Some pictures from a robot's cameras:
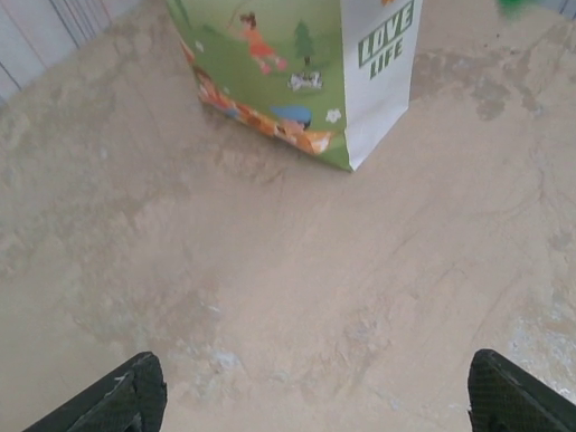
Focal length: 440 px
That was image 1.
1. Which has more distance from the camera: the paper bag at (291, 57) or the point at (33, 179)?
The point at (33, 179)
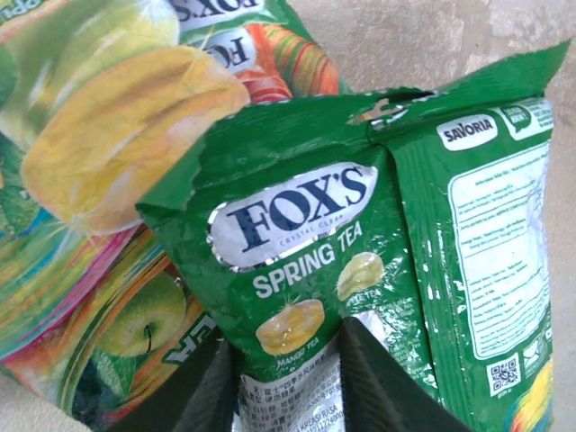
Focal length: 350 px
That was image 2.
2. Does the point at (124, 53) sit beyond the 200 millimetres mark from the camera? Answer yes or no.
No
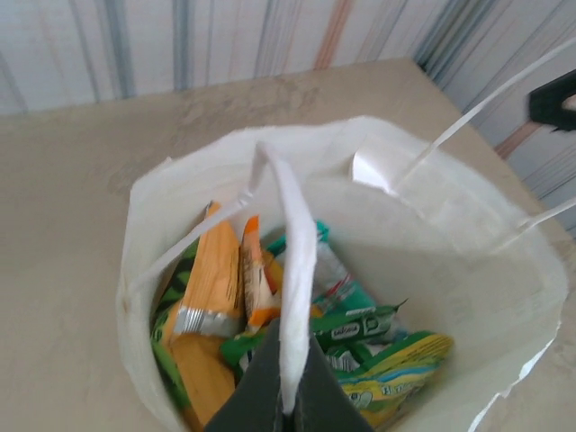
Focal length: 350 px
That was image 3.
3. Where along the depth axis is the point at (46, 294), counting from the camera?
About 354 millimetres
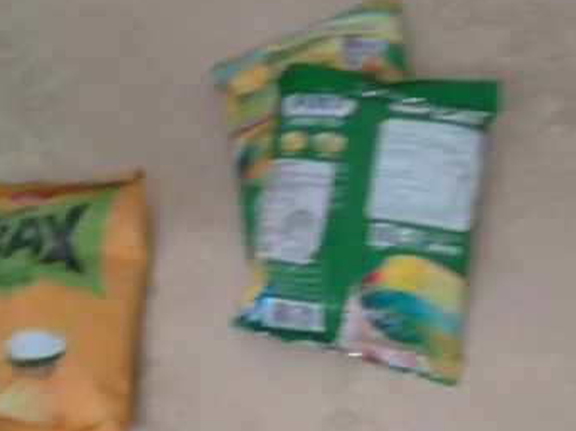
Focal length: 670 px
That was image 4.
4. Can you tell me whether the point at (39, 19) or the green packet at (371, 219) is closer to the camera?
The green packet at (371, 219)
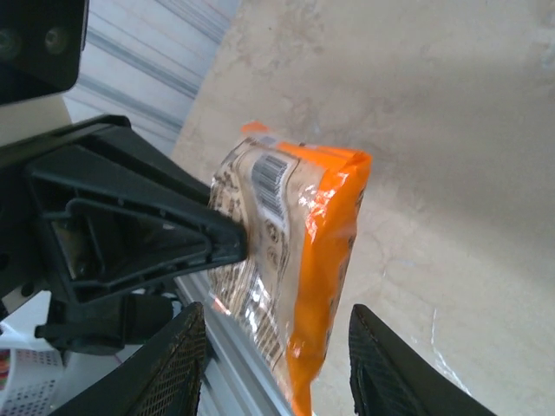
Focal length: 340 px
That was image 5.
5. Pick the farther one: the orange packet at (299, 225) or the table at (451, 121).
The table
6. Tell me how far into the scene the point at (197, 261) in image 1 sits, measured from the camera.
About 391 millimetres
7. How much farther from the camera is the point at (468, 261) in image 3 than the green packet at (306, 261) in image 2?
183 millimetres
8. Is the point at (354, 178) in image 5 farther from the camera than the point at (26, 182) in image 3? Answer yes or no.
No
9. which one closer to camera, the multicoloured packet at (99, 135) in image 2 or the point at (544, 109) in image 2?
The multicoloured packet at (99, 135) in image 2
